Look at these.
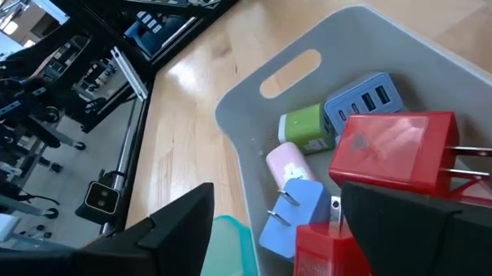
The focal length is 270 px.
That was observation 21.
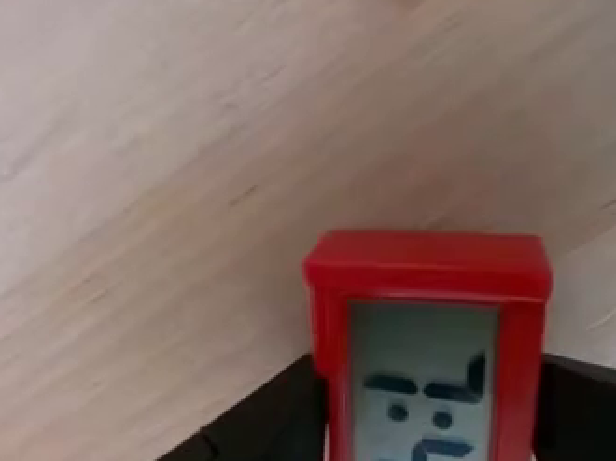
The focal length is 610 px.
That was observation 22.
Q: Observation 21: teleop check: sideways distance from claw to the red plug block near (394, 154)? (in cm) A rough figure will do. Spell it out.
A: Right: six centimetres
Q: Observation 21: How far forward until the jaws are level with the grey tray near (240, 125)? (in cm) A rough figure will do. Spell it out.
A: Thirteen centimetres
